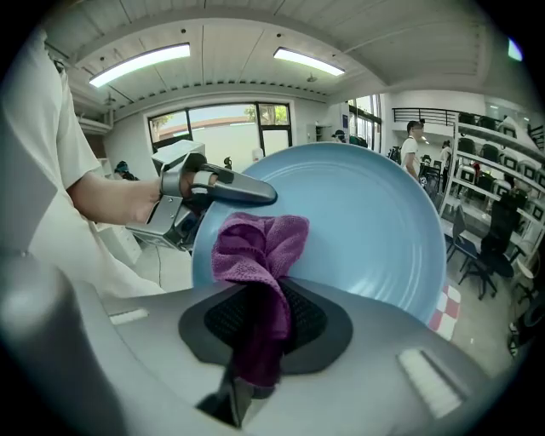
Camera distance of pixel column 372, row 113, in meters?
3.93 meters.
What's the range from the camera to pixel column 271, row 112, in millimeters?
2924 millimeters.
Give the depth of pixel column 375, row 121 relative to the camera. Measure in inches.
162 inches.
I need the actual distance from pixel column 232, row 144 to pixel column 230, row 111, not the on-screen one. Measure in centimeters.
82 centimeters.
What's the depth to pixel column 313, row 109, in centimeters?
297 centimeters.
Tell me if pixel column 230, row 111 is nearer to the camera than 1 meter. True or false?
False.
